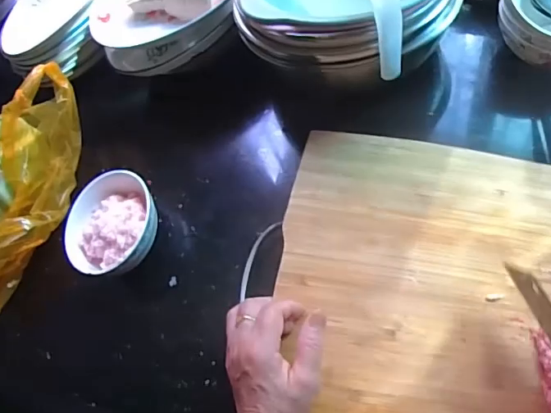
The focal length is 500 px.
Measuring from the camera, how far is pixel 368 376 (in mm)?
394

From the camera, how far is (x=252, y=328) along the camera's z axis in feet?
1.277

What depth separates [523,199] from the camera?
415mm

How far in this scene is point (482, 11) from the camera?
1.756 ft

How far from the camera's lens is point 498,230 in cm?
41.1

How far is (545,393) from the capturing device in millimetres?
342

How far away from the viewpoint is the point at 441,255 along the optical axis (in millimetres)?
419

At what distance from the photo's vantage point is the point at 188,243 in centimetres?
51.3

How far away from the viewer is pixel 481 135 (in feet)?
2.276
